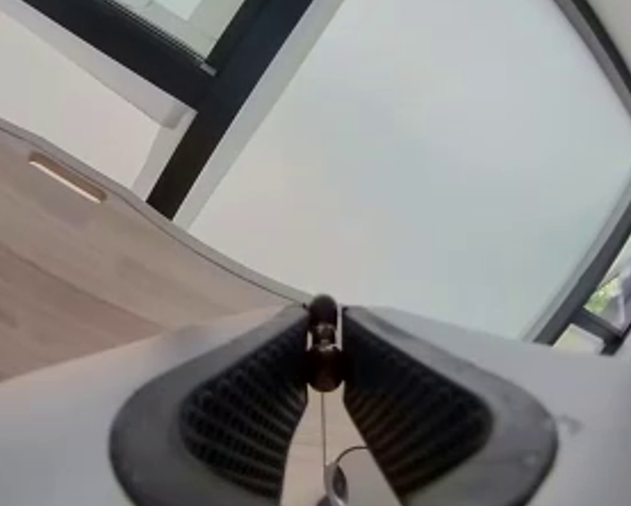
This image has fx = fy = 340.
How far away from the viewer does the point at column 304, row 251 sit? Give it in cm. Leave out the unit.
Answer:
102.4
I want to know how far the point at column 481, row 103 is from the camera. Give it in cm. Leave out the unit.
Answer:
89.6
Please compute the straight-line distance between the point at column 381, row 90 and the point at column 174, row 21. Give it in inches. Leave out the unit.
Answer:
21.8
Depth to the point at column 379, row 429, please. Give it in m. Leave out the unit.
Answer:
0.094
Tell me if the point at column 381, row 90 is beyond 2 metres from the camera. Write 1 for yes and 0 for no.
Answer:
0
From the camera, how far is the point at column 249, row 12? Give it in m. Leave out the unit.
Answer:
0.580
